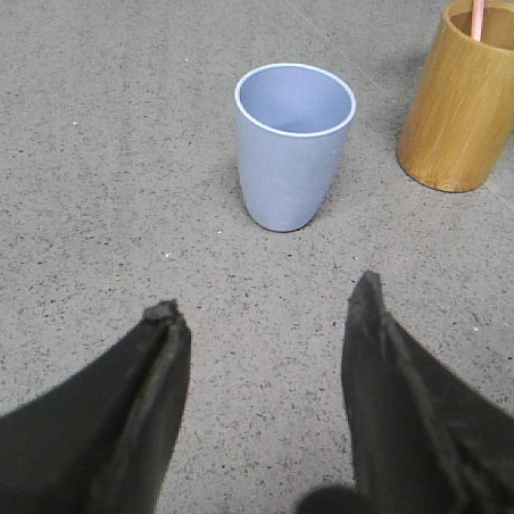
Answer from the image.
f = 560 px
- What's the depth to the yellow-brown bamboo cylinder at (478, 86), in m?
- Roughly 0.40 m.
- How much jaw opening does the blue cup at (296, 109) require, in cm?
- About 7 cm, judging by the image.
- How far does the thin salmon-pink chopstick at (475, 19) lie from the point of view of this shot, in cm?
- Estimated at 42 cm.
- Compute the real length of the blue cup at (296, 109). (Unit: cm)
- About 12 cm, I think.
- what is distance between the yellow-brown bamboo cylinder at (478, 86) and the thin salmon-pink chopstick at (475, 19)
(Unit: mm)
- They're about 64 mm apart.
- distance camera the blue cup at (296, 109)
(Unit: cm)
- Roughly 41 cm.
